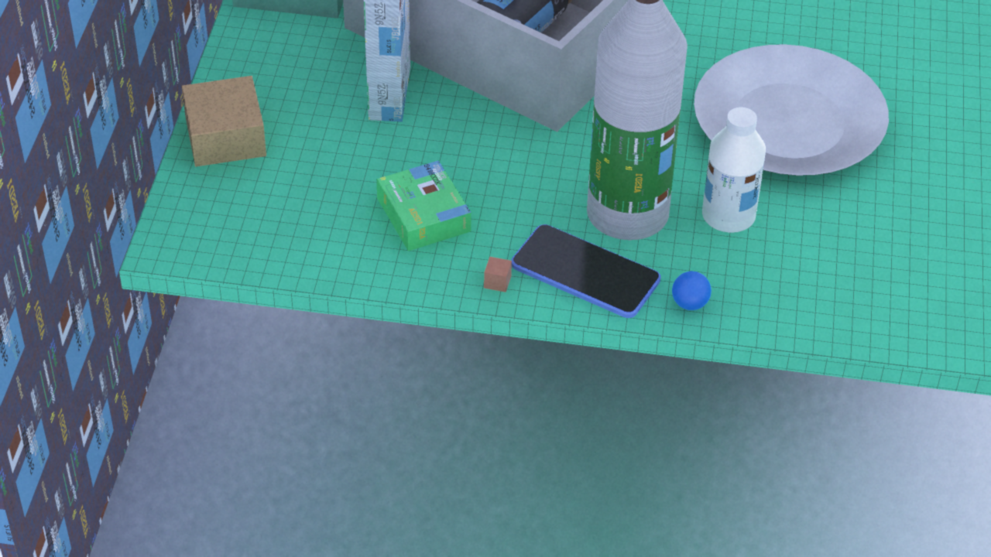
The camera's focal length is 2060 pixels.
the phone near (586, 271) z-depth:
213 cm
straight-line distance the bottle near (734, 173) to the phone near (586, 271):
18 cm
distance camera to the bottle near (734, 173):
212 cm
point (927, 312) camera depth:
210 cm
